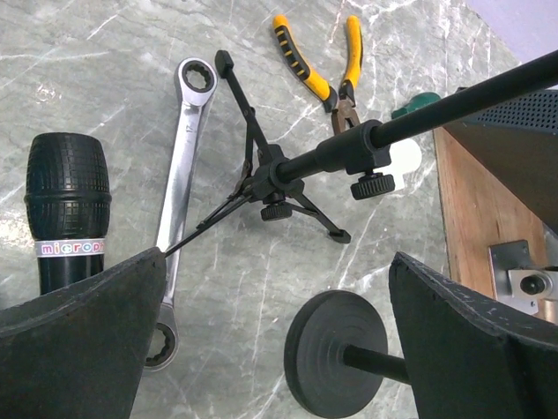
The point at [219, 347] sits 29.0 cm from the camera.
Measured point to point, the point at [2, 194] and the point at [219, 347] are 17.6 cm apart.
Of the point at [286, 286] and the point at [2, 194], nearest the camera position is the point at [2, 194].
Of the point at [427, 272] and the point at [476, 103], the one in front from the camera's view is the point at [427, 272].
